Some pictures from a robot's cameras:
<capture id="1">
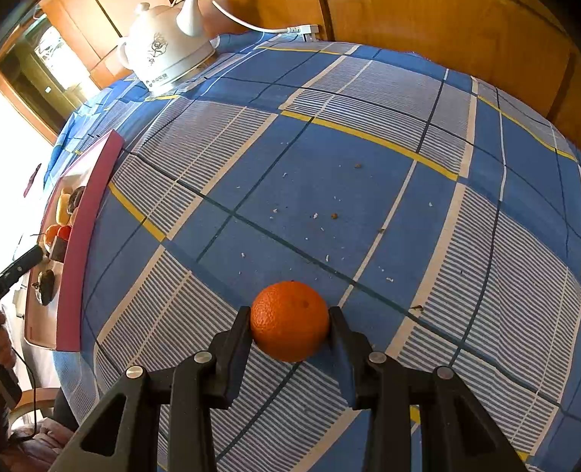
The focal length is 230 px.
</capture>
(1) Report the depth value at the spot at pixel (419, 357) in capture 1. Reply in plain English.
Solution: Roughly 10.0 cm.
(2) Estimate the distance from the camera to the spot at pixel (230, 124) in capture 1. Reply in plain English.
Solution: I'd say 21.0 cm.
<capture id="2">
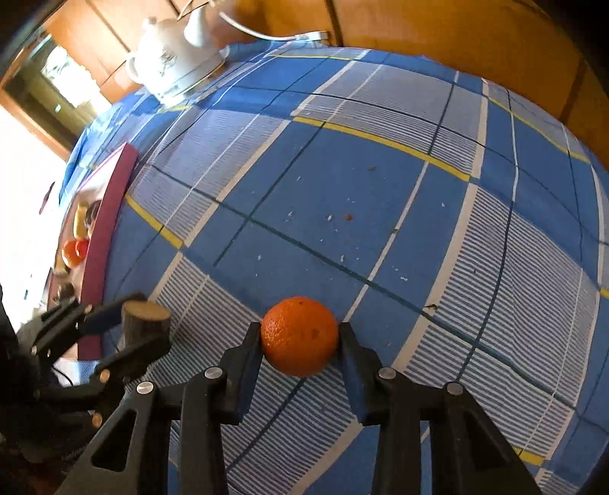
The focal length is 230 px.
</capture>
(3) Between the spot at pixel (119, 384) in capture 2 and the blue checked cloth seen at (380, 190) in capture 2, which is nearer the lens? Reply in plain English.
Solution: I'd say the spot at pixel (119, 384) in capture 2.
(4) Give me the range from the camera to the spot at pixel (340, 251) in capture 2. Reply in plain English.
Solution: It's about 14.1 cm away.
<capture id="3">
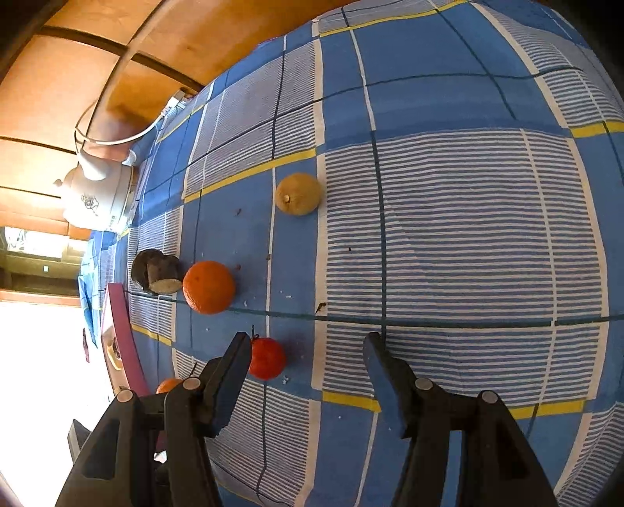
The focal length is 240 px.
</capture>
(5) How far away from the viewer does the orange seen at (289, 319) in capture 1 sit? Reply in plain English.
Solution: It's 9.6 cm away.
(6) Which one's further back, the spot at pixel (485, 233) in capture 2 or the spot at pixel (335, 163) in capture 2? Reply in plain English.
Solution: Probably the spot at pixel (335, 163) in capture 2.
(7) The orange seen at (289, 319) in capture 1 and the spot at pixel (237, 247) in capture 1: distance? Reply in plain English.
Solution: It's about 7.2 cm.
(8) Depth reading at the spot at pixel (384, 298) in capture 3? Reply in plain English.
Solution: The spot at pixel (384, 298) in capture 3 sits about 11.7 cm away.
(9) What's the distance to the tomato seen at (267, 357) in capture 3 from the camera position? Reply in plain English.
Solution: Depth: 13.2 cm.
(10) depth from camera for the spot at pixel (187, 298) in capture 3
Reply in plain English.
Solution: That's 15.7 cm.
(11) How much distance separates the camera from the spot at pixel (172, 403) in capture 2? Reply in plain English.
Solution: Close to 6.3 cm.
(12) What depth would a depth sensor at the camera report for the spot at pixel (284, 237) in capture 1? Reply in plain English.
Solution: Somewhere near 14.8 cm.
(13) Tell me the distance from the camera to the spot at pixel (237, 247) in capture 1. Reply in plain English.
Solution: About 15.2 cm from the camera.
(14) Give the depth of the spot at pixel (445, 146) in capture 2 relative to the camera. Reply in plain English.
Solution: The camera is 14.4 cm from the spot at pixel (445, 146) in capture 2.
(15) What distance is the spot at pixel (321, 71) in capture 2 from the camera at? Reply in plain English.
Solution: 21.6 cm from the camera.
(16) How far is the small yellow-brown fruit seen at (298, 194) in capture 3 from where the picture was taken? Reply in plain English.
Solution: That's 12.9 cm.
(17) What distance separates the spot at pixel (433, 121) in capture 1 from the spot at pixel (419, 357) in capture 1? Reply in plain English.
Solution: ~19.0 cm
